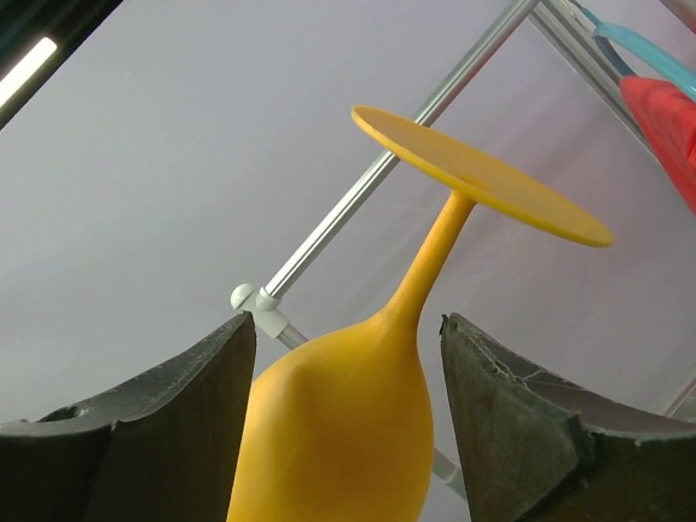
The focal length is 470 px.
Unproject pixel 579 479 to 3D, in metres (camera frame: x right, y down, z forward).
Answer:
(0.030, 0.029, 0.060)

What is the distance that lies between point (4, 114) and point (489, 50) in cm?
251.5

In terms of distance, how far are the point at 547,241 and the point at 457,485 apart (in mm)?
381

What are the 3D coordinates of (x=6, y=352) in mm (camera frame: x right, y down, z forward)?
(-461, 123, 632)

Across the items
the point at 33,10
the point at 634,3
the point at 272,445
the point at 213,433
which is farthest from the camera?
the point at 33,10

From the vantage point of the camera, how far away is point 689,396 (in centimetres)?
64.2

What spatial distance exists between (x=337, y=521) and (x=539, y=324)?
0.644 m

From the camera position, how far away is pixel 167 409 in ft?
0.258

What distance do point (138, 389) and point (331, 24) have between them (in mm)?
658

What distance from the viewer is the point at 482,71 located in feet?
2.214

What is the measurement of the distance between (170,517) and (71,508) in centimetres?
2.7

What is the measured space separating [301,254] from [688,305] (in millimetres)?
641

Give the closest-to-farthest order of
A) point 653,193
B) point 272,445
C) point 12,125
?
1. point 272,445
2. point 12,125
3. point 653,193

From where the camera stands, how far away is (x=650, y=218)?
2.340ft

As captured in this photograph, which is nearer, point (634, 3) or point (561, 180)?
point (634, 3)

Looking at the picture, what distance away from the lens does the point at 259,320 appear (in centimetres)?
47.6

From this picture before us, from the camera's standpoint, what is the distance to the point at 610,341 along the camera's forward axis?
71.7cm

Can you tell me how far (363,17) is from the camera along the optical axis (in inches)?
25.62

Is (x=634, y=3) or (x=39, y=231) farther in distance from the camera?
(x=39, y=231)

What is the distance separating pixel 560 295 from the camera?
0.704 m

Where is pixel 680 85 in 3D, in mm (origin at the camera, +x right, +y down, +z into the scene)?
(216, -114, 304)

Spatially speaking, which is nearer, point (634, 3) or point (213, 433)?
point (213, 433)

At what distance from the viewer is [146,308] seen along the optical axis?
0.648 m
